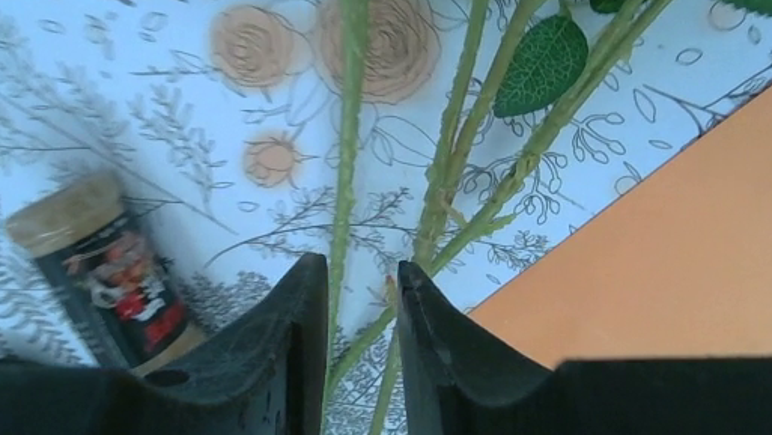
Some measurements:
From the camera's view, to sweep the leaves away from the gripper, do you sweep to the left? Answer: no
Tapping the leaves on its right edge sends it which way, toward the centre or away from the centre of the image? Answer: toward the centre
